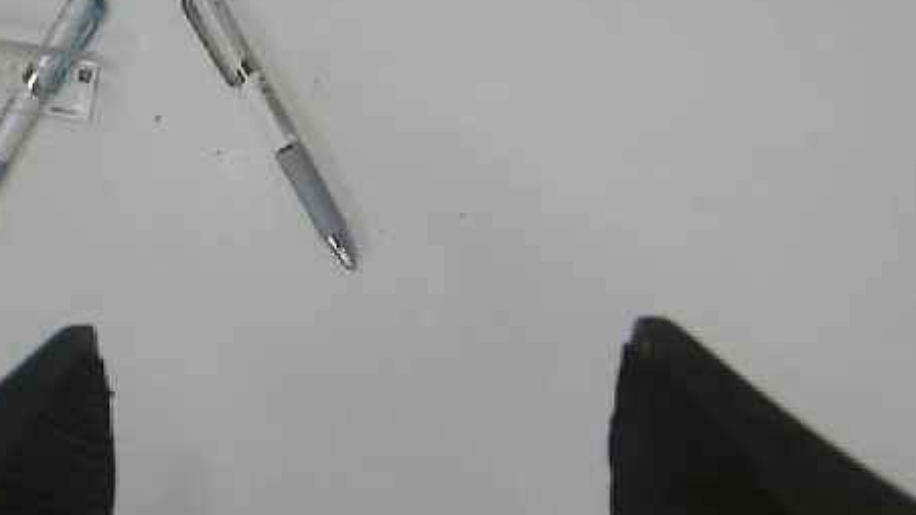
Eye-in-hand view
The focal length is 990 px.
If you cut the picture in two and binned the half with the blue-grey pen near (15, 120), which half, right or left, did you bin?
left
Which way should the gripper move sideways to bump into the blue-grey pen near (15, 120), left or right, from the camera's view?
left
